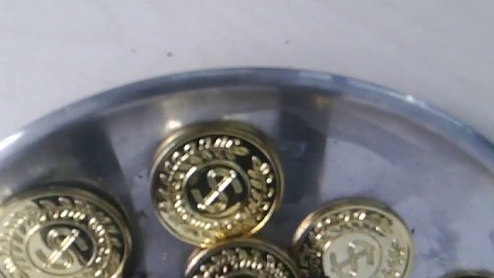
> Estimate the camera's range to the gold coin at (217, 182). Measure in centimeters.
The camera is 11.3 cm from the gold coin at (217, 182).
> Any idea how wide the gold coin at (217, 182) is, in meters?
I'd put it at 0.034 m.
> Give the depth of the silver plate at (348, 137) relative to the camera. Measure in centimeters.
It's roughly 11.3 cm from the lens.
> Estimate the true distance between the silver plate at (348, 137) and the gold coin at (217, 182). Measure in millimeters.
Somewhere around 36 mm.
